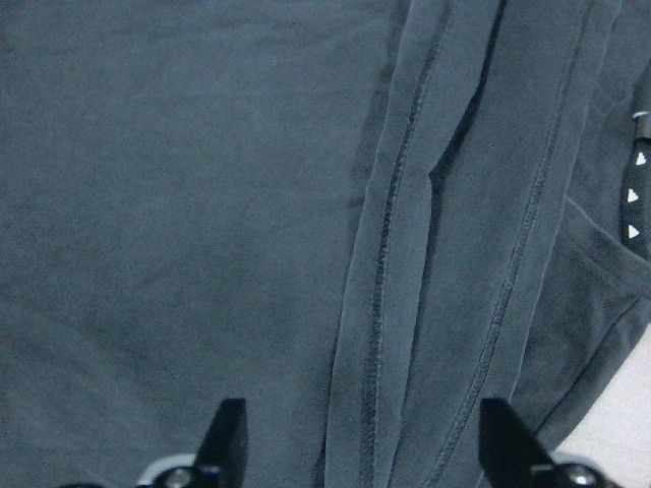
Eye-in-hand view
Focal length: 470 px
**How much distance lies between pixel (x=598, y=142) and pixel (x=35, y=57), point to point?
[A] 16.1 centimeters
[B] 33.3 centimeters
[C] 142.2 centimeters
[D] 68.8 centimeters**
B

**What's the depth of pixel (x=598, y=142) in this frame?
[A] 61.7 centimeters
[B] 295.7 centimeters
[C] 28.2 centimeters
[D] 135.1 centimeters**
C

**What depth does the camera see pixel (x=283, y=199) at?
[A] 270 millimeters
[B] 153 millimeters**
A

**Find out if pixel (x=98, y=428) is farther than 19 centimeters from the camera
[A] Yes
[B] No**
A

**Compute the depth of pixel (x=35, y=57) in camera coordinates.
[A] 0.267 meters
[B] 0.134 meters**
A

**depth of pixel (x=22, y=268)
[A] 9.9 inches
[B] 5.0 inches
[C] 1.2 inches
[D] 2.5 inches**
A

